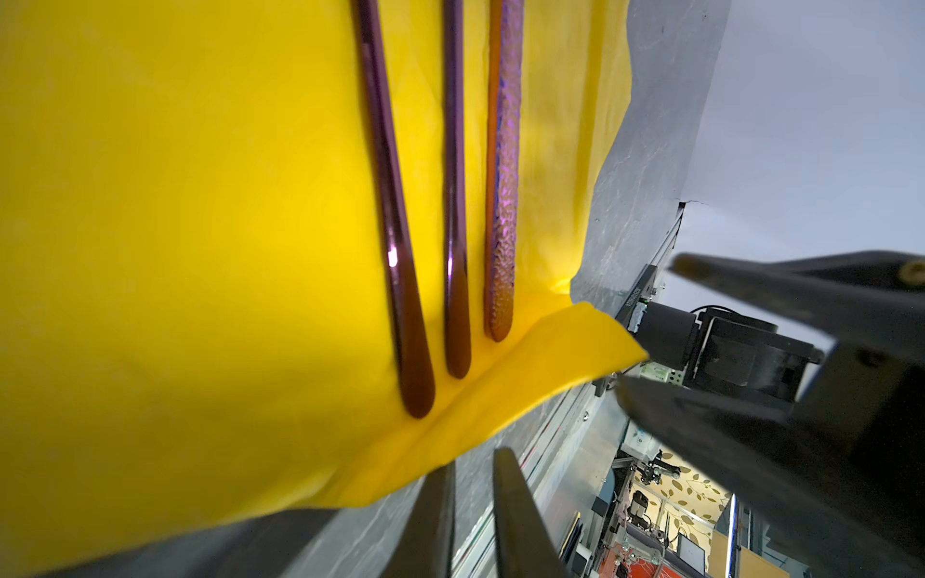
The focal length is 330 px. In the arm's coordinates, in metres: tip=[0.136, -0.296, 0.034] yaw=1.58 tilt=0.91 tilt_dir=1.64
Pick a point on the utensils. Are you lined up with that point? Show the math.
Utensils: at (454, 201)
Where the gripper would land if lowered straight down: (427, 444)
Offset right in the picture ≈ 0.017 m
Offset up in the picture ≈ 0.069 m
Picture right, in the arm's axes = (cos(yaw), sin(yaw)) = (cos(1.58), sin(1.58)) = (-0.009, 1.000)
Picture up, in the arm's axes = (-sin(yaw), cos(yaw)) = (-1.000, -0.009)
Move = offset right × picture right + offset up × picture up = 0.017 × (-0.009, 1.000) + 0.069 × (-1.000, -0.009) = (-0.069, 0.016) m
New position = tip + move = (0.136, -0.296) + (-0.069, 0.016) = (0.067, -0.280) m
Distance to move = √((-0.069)² + 0.016²) = 0.071 m
Lined up (within 0.02 m)? 0.071 ≥ 0.02, so no
